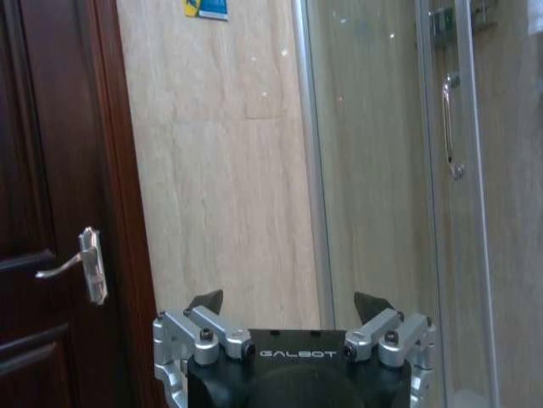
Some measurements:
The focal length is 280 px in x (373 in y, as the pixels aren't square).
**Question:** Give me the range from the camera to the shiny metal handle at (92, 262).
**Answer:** Roughly 69.8 centimeters from the viewpoint.

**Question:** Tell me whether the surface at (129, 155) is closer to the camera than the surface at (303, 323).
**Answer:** Yes.

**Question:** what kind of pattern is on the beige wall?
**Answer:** faint vertical streaks, like wood grain or stone

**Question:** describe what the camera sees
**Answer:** A robot gripper faces a beige wall, with a dark wooden door on the left and a glass enclosure with a metal handle on the right.

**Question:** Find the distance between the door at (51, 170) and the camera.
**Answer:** 66.9 centimeters, roughly.

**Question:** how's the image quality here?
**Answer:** It's a bit soft and dim, but the main objects are still clear.

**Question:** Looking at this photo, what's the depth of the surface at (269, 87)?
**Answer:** Roughly 85.1 centimeters.

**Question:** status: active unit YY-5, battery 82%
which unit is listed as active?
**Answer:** The active unit is YY-5.

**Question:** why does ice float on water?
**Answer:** Ice is less dense than liquid water because water expands as it freezes.

